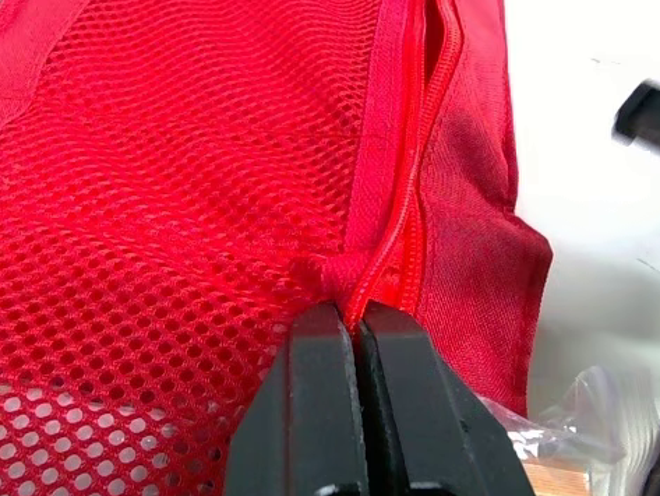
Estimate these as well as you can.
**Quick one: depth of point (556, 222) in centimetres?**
17.7 centimeters

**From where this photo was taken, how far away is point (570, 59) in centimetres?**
22.8 centimeters

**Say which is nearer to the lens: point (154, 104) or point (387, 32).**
Point (154, 104)

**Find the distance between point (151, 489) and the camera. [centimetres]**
8.9 centimeters

